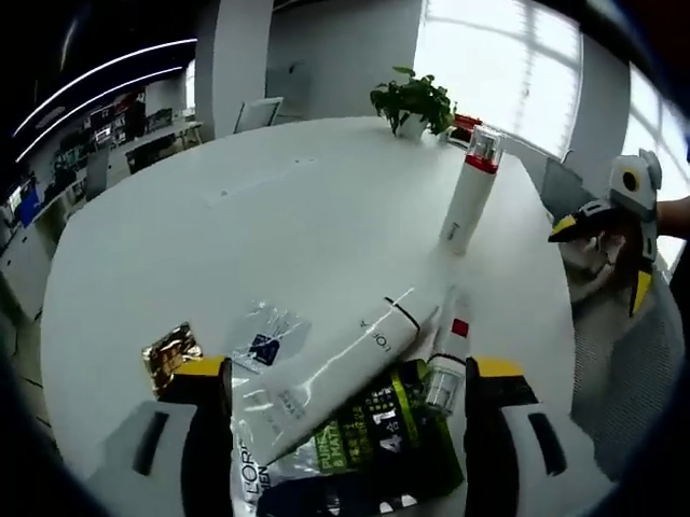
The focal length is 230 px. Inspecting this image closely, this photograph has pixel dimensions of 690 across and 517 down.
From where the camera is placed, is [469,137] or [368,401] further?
[469,137]

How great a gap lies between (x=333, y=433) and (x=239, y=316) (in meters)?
0.13

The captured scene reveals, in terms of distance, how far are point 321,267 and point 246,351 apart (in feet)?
0.40

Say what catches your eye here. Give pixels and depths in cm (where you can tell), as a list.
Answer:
- long white tube [334, 373]: 14.0 cm
- small gold foil packet [171, 354]: 14.4 cm
- round white table [270, 205]: 33.9 cm
- tall pump bottle [471, 201]: 23.6 cm
- clear plastic sachet [262, 346]
- red label [460, 327]: 16.4 cm

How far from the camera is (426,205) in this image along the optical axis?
0.39 meters

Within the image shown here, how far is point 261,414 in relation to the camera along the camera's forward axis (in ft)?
0.39

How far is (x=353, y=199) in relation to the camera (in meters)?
0.37

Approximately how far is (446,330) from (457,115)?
5.562ft

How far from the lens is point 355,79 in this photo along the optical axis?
83.19 inches

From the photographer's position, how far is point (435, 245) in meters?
0.30

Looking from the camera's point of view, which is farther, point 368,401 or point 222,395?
point 368,401

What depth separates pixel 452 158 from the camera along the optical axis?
2.342 ft

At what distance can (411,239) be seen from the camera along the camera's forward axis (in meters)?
0.30

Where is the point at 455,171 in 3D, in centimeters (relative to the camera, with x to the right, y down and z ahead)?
(30.9, -25.2, 58.6)

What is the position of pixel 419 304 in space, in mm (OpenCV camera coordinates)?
(59, 40, 184)

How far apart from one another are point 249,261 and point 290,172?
27.2 centimetres

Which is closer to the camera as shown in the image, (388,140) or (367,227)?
(367,227)

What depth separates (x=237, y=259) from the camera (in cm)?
24.5
